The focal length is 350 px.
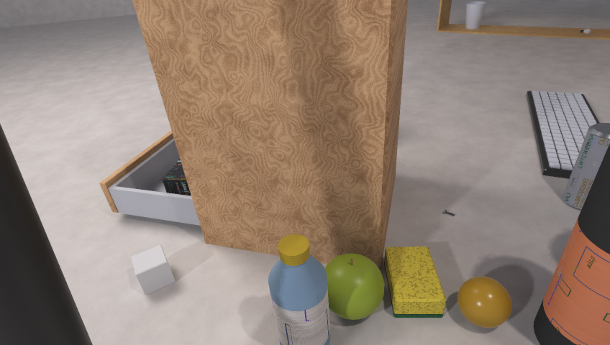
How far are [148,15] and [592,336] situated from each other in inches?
21.68

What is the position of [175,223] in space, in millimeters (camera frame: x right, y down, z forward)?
(-227, 90, 620)

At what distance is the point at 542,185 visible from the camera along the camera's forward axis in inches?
24.96

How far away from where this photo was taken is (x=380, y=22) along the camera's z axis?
0.324 meters

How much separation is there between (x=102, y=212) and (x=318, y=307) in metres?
0.504

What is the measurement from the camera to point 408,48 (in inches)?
59.94

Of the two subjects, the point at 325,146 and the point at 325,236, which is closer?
the point at 325,146

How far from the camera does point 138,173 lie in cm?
66.1

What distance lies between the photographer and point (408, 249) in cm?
48.3

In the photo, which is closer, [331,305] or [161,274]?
[331,305]

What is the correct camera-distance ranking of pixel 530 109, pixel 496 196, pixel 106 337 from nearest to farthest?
pixel 106 337 → pixel 496 196 → pixel 530 109

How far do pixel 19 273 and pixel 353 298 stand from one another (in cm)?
30.5

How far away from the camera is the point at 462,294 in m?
0.408

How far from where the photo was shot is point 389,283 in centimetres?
45.9

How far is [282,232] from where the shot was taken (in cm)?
50.6

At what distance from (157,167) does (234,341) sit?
0.413 metres

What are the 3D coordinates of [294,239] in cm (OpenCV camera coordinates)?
(-1.0, 6.6, 34.8)

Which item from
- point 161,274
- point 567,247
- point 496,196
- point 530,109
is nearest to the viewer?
point 567,247

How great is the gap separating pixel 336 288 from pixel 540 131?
64.9 centimetres

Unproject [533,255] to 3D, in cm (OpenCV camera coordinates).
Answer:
(32.2, 11.7, 49.9)

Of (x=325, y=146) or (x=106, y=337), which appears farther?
(x=106, y=337)

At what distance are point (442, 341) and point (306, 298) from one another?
7.12 inches

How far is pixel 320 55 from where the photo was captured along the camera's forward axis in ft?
1.167
